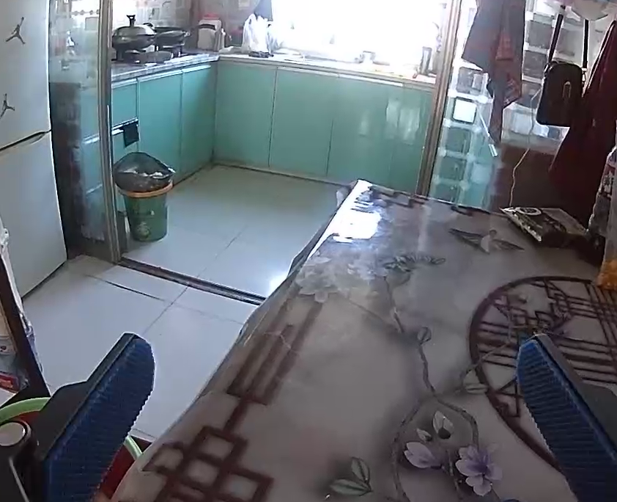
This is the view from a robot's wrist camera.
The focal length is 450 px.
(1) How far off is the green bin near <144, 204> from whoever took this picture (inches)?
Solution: Approximately 79.5 inches.
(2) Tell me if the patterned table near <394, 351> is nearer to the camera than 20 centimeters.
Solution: No
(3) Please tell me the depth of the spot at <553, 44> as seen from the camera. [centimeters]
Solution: Its depth is about 102.4 centimeters.
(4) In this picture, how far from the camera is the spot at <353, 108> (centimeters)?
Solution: Close to 270.6 centimeters.
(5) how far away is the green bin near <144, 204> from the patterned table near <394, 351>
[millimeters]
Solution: Close to 1794 millimeters.
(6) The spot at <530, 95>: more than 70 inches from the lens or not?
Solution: No
